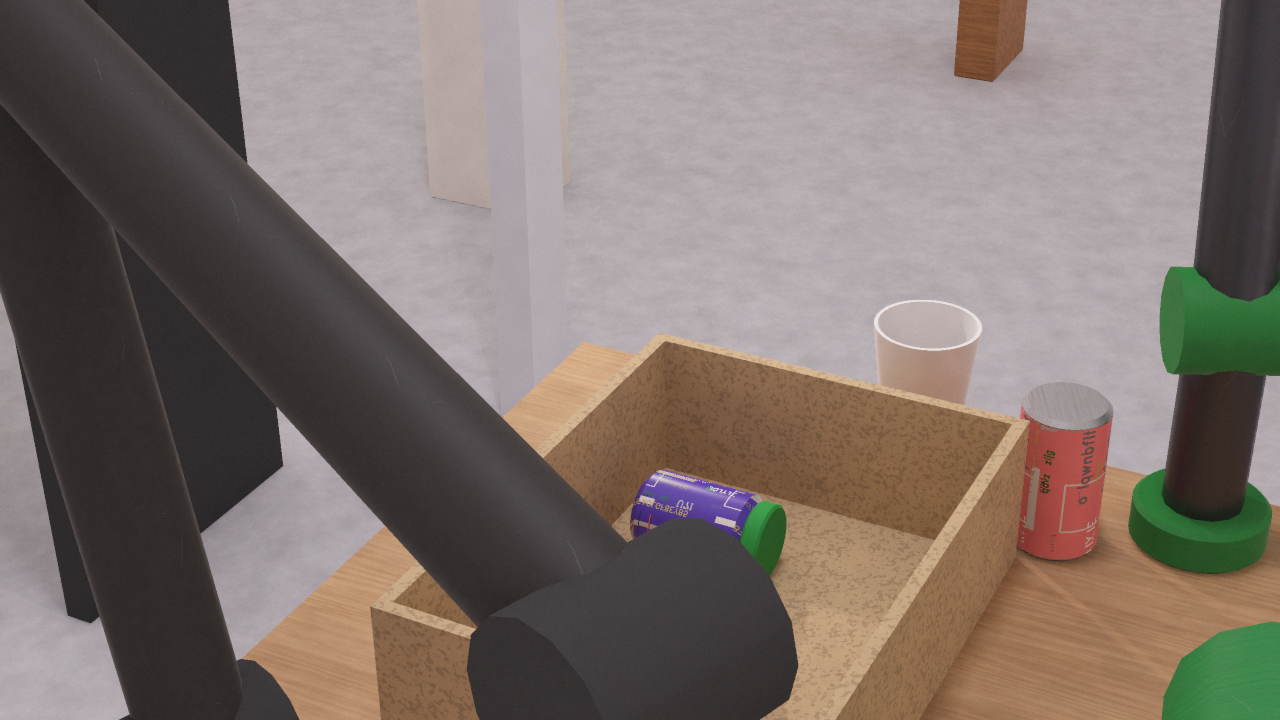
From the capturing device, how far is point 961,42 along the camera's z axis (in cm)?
470.0

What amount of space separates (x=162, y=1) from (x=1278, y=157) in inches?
70.69

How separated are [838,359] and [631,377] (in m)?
2.089

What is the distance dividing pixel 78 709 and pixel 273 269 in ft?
6.728

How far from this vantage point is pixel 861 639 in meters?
1.349

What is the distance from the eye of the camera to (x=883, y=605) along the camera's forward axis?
54.47 inches

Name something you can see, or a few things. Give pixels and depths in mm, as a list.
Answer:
- can (1063, 470): 1390 mm

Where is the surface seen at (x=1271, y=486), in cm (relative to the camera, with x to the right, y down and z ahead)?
(103.1, 20.7, 312.2)

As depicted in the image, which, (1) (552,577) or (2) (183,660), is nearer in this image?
(1) (552,577)

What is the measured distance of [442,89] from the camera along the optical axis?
3.997 metres

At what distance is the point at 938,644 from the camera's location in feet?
4.199

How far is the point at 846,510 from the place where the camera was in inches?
58.32

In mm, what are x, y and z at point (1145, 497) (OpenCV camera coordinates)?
(382, 104, 1446)

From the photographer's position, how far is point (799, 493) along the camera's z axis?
1.495 metres

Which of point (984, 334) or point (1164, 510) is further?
point (984, 334)

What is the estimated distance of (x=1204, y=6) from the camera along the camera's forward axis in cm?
519.3

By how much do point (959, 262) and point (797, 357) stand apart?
1.718 feet

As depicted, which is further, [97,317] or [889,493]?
[889,493]
